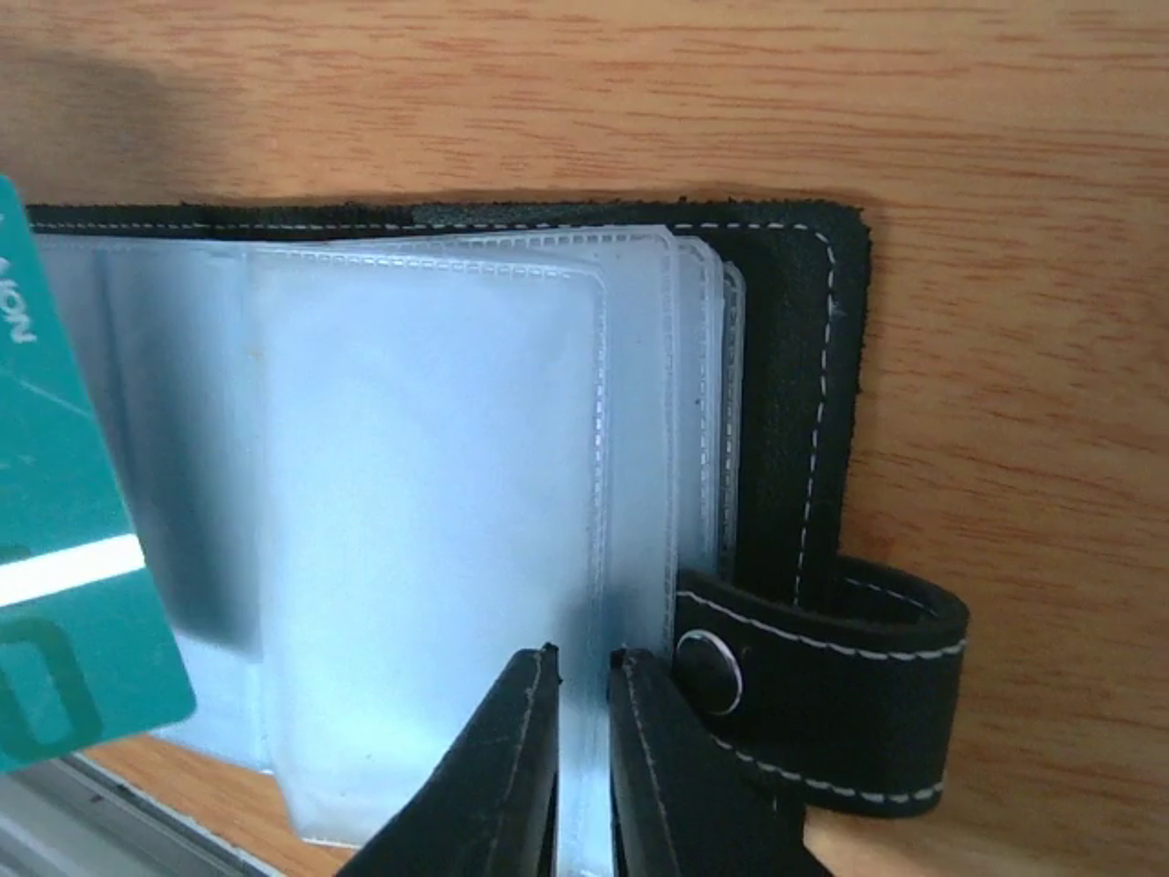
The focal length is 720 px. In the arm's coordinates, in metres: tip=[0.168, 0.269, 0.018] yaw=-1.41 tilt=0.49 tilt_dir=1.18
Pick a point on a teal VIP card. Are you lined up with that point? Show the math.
Teal VIP card: at (92, 665)
Where the gripper would land: (583, 687)
Gap right in the image: about -0.074 m
Gap up in the image: about -0.004 m
Image right, in the arm's axes = (cos(yaw), sin(yaw)) = (cos(-1.41), sin(-1.41)) = (0.160, -0.987)
Image up, in the arm's axes = (-sin(yaw), cos(yaw)) = (0.987, 0.160)
Move = gap right * image right + gap up * image up = -0.074 * (0.160, -0.987) + (-0.004) * (0.987, 0.160) = (-0.016, 0.072) m
Target = tip + move = (0.168, 0.269) + (-0.016, 0.072) = (0.152, 0.341) m
Distance to move = sqrt((-0.016)^2 + 0.072^2) = 0.074 m
Lined up (within 0.02 m)? 0.074 >= 0.02, so no
